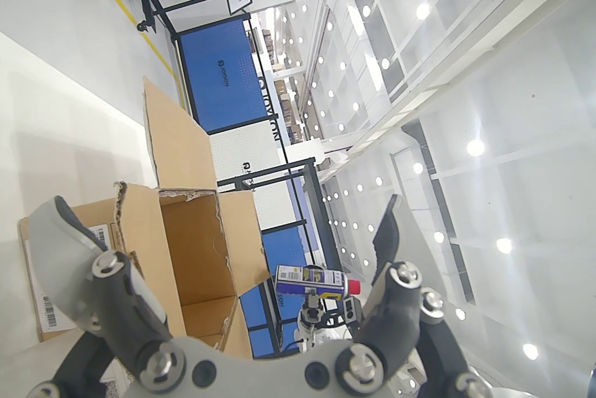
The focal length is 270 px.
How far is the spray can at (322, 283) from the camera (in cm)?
63.6
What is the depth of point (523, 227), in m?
3.858
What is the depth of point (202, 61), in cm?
366.0
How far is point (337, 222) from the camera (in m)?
7.540
